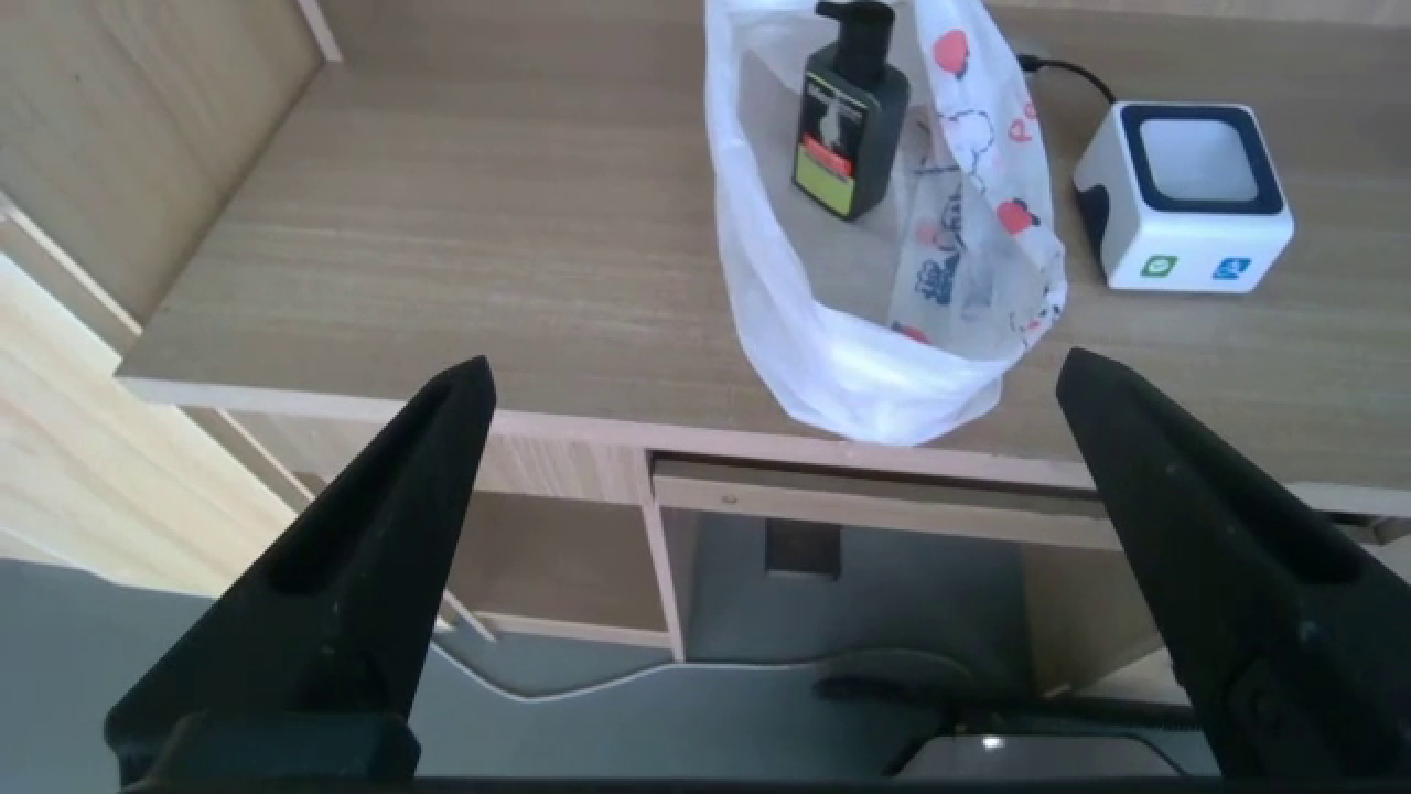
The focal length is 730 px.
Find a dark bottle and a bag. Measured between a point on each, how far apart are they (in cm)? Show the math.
Dark bottle: pixel (854, 87), depth ≈ 43.8 cm
Bag: pixel (894, 305), depth ≈ 46.6 cm
Gap across the image ≈ 13.1 cm
Depth gap = 46.6 − 43.8 = 2.8 cm
Distance = √(gap across the image² + depth gap²) = √(13.1² + 2.8²) = 13.4 cm
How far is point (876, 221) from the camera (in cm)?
51.4
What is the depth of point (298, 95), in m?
0.600
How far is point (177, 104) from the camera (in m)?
0.491
